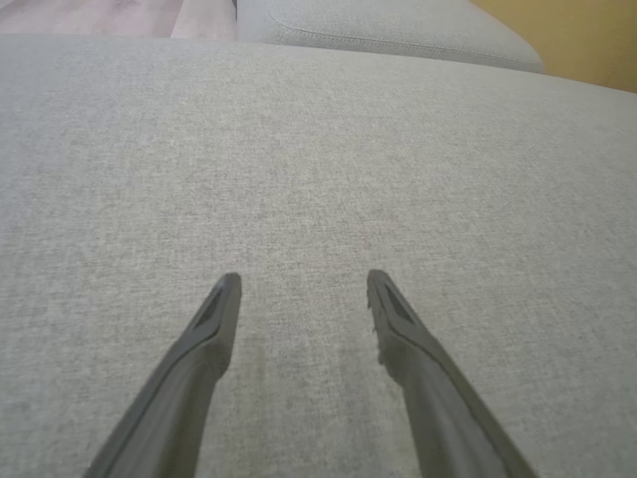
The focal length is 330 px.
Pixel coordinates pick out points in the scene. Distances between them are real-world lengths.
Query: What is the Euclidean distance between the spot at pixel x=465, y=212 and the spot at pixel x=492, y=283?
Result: Approximately 1.7 inches.
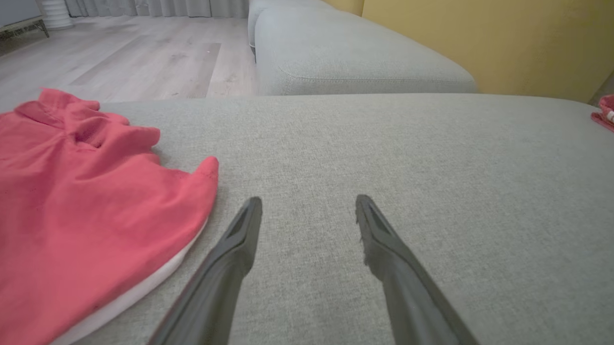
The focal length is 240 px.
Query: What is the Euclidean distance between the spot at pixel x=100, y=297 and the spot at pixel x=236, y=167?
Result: Approximately 4.8 inches.
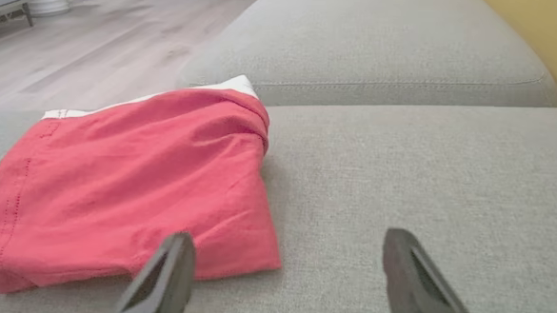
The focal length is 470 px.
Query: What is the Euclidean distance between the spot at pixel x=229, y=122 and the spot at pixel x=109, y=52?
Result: Approximately 88.3 inches.
